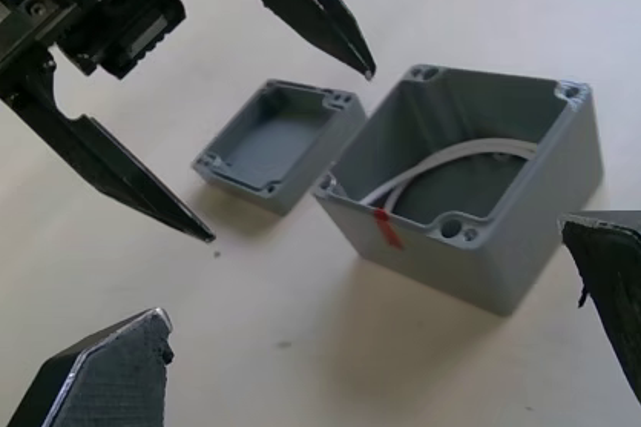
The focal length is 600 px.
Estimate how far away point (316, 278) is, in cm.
26.9
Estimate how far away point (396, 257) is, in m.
0.233
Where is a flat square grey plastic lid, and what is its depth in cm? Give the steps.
Pixel: (278, 143)
Endpoints: (235, 193), (327, 87)
Size in pixels = √((327 − 235)² + (193 − 87)²) = 140 px
True size ≈ 7.6 cm
Depth = focal length × true size ÷ size in pixels = 600 × 7.6 ÷ 140 = 32.6 cm
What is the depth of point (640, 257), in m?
0.077
